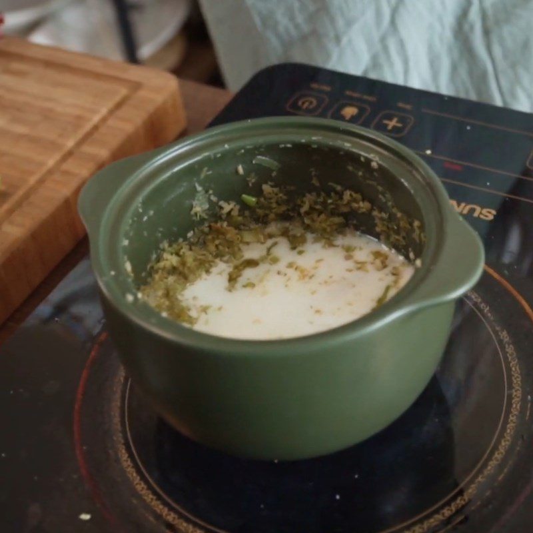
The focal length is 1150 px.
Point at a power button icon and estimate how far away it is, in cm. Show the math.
Position in the image: (306, 103)
Edges: (286, 106), (327, 100)
Apparent span = √((327 - 286)² + (106 - 100)²) = 41 px
Actual span ≈ 3.1 cm
Depth = focal length · actual span / apparent span = 1150 · 3.1 / 41 = 87.0 cm
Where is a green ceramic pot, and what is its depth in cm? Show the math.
Position in the image: (276, 370)
Edges: (82, 217), (442, 350)
Apparent span = √((442 - 82)² + (350 - 217)²) = 384 px
Actual span ≈ 18.8 cm
Depth = focal length · actual span / apparent span = 1150 · 18.8 / 384 = 56.3 cm
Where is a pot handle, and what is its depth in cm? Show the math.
Position in the image: (454, 266)
Edges: (432, 304), (473, 229)
Apparent span = √((473 - 432)² + (304 - 229)²) = 85 px
Actual span ≈ 4.1 cm
Depth = focal length · actual span / apparent span = 1150 · 4.1 / 85 = 55.5 cm
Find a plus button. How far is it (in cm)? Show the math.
Position in the image: (393, 123)
Edges: (372, 123), (414, 121)
Apparent span = √((414 - 372)² + (123 - 121)²) = 42 px
Actual span ≈ 3.0 cm
Depth = focal length · actual span / apparent span = 1150 · 3.0 / 42 = 82.1 cm
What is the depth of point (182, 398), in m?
0.558
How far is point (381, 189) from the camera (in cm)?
63.6
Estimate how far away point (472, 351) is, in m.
0.658
